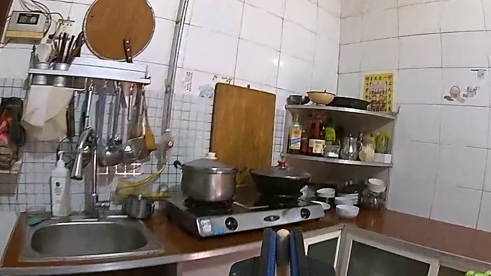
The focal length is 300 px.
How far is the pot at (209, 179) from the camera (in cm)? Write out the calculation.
Physical size ~ 23.5 cm
Opposite edges: (181, 177), (235, 177)
Apparent size = 235 - 181 = 54 px
Distance = focal length * physical size / apparent size = 300 * 23.5 / 54 = 130.6 cm
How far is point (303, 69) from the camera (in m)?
2.016
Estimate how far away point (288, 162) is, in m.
1.973
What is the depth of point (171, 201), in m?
1.263
